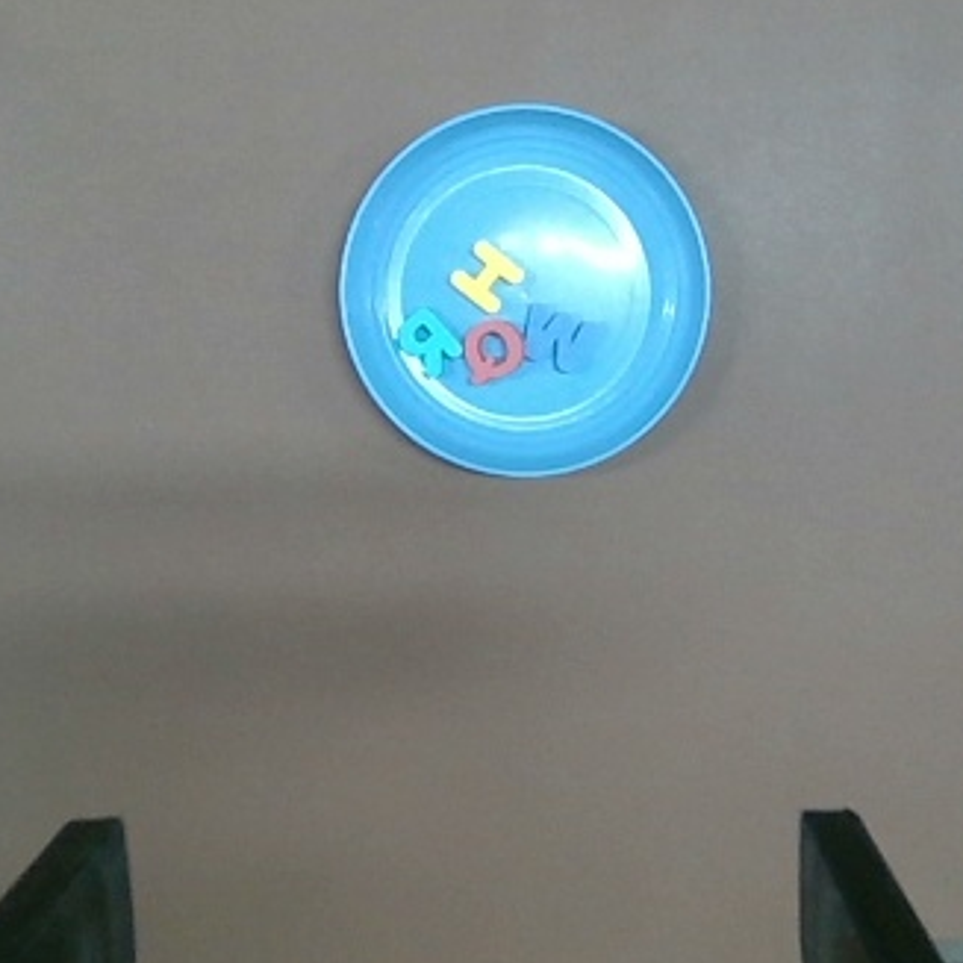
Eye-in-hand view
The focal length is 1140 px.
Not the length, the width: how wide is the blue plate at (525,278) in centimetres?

19.5 cm

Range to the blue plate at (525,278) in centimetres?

62.3 cm

